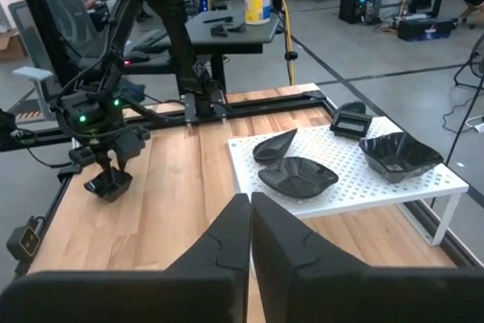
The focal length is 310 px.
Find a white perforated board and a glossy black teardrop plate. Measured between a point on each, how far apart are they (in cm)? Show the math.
White perforated board: at (363, 190), depth ~ 45.0 cm
Glossy black teardrop plate: at (297, 177), depth ~ 44.4 cm
Gap in the image plane ~ 10.0 cm
Depth gap = 45.0 - 44.4 = 0.6 cm
Total distance = sqrt(gap in the image plane**2 + depth gap**2) = sqrt(10.0**2 + 0.6**2) = 10.0 cm
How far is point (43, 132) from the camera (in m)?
0.949
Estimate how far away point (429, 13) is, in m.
4.136
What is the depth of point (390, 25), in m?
4.272
